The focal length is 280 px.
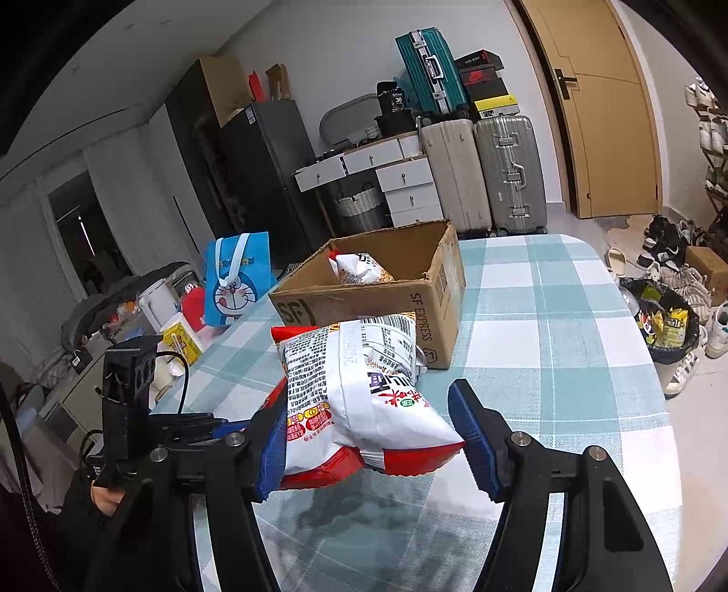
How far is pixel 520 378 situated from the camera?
211mm

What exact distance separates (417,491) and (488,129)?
60.30 inches

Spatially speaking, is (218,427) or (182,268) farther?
(182,268)

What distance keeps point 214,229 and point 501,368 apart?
2.914 m

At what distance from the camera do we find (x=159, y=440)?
0.444 feet

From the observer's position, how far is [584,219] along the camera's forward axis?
1380 mm

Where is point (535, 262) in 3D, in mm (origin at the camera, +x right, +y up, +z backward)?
(229, 77, -353)

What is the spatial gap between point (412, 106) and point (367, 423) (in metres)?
1.723

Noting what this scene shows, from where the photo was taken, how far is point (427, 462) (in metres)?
0.089

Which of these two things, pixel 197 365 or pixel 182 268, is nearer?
pixel 197 365

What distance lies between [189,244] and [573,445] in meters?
3.445

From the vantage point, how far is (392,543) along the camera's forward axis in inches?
5.27

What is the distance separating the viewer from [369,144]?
143.4cm

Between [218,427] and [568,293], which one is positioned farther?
[568,293]

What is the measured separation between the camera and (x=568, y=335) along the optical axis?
0.742 feet

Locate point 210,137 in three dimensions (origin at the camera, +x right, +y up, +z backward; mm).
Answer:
(-1454, 1556, -1753)

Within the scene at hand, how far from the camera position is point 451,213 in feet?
5.002

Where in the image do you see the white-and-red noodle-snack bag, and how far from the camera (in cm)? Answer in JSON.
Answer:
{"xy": [359, 387], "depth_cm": 9.7}
